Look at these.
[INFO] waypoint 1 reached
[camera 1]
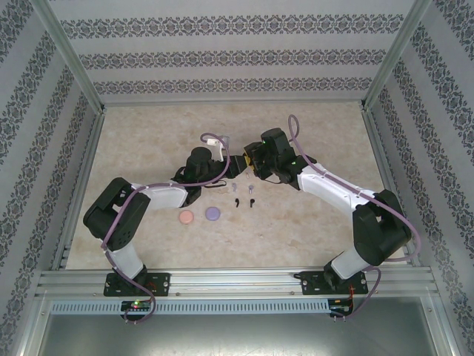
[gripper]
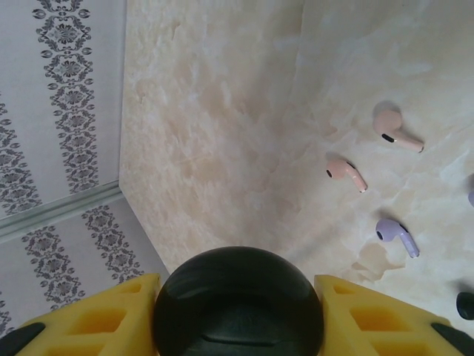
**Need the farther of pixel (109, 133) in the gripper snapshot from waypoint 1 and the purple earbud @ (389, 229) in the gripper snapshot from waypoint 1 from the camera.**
pixel (109, 133) in the gripper snapshot from waypoint 1

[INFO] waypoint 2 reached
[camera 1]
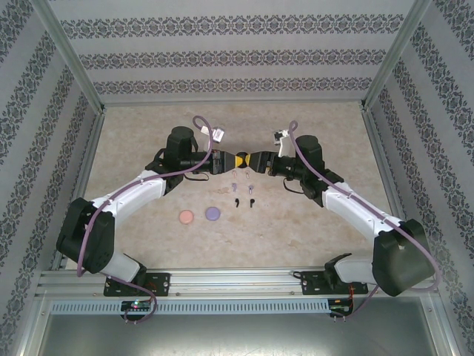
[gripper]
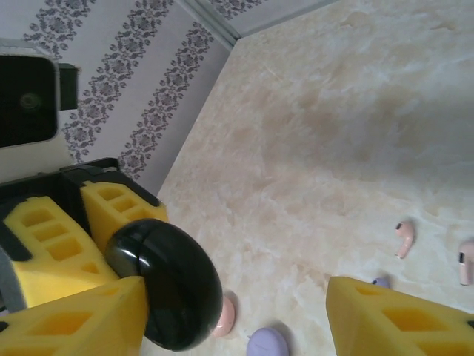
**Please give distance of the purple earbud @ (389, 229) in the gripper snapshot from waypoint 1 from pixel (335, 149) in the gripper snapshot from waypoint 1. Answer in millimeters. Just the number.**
68

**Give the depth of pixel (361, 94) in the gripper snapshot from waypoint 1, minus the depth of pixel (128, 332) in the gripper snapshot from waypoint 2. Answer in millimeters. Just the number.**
113

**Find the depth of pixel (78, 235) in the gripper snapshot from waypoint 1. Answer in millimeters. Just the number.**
720

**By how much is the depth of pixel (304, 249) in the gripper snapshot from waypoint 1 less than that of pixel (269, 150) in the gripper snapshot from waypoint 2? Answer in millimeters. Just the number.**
174

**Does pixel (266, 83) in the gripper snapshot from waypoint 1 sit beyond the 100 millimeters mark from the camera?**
Yes.

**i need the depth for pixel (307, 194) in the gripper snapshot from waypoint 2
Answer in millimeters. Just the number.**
367

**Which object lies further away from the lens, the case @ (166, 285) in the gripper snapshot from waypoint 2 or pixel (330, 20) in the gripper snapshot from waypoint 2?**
pixel (330, 20) in the gripper snapshot from waypoint 2

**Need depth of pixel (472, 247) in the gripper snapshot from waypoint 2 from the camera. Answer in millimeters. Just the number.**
218

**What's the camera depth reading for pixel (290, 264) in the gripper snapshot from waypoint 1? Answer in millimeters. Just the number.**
85

